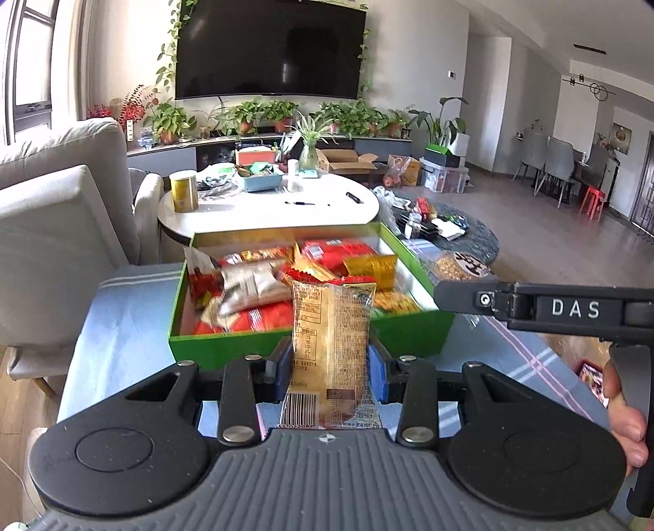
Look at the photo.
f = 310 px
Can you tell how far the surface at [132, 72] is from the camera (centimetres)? 159.4
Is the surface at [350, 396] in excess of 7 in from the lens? No
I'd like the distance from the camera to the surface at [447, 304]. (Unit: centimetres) 14.4
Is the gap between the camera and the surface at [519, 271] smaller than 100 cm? No
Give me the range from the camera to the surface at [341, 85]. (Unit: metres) 2.378
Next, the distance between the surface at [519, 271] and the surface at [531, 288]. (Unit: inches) 76.8
